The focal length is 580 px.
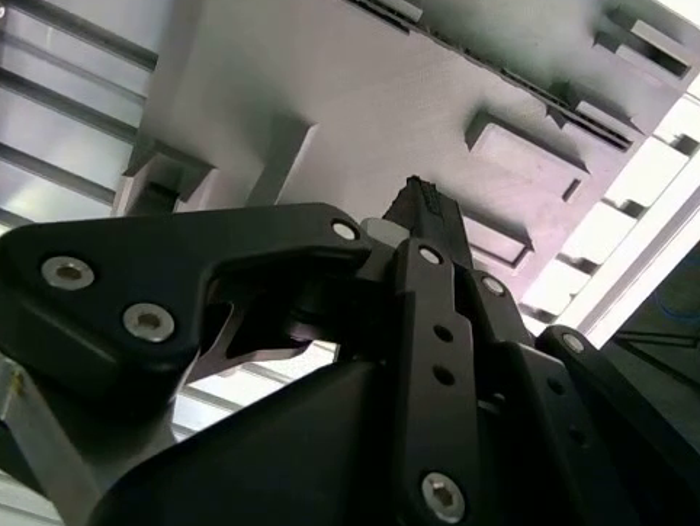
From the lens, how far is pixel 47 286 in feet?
0.25

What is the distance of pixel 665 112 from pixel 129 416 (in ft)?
0.86

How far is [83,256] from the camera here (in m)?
0.08

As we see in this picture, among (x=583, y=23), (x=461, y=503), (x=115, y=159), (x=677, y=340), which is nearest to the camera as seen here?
(x=461, y=503)

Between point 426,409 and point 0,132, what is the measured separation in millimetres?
297

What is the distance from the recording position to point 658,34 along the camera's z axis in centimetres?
21.4

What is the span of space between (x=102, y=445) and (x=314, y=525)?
28 millimetres

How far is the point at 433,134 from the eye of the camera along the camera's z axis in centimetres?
26.8

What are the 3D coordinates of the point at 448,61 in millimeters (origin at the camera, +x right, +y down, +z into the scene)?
(43, -89, 250)

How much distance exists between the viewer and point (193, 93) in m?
0.27

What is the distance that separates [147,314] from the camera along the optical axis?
0.256ft

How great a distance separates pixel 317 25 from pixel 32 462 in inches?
8.38

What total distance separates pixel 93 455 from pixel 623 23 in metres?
0.24

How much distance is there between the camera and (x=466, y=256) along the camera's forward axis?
0.461 feet

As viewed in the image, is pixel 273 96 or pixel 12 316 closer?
pixel 12 316

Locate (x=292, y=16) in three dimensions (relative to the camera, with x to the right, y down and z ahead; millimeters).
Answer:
(-24, -105, 246)

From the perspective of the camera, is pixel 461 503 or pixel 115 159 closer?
pixel 461 503

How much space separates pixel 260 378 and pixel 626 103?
0.26m

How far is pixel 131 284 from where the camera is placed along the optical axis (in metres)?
0.08

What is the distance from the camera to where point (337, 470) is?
0.237 feet

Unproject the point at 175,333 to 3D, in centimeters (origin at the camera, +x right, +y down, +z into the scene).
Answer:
(-2.3, 0.9, 7.7)

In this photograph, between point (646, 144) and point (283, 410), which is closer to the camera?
point (283, 410)

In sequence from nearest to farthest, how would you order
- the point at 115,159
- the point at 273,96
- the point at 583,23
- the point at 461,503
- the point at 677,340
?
the point at 461,503, the point at 583,23, the point at 273,96, the point at 115,159, the point at 677,340
